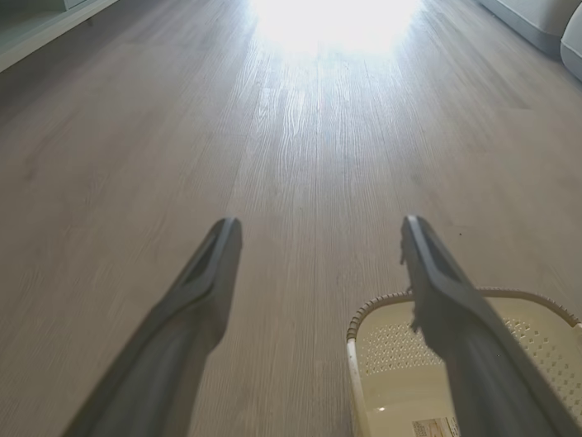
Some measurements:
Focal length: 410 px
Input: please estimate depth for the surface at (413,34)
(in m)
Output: The camera is 1.726 meters from the surface at (413,34).
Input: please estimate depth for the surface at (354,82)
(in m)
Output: The camera is 1.321 meters from the surface at (354,82).
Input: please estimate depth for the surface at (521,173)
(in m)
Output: The camera is 0.960 meters from the surface at (521,173).
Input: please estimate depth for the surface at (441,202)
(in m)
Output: The camera is 0.874 meters from the surface at (441,202).
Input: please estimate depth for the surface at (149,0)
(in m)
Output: The camera is 1.930 meters from the surface at (149,0).
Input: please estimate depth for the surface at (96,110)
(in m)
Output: The camera is 1.131 meters from the surface at (96,110).
